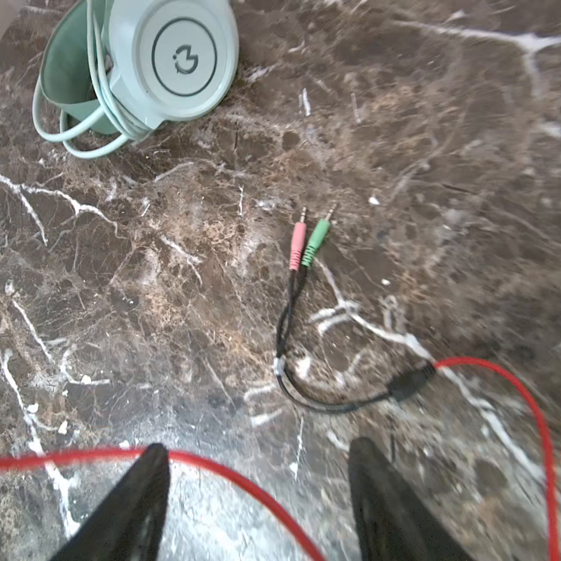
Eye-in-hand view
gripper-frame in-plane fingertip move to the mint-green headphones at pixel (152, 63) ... Left: 7.7cm, up: 11.5cm.
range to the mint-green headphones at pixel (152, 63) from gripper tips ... 25.6cm.
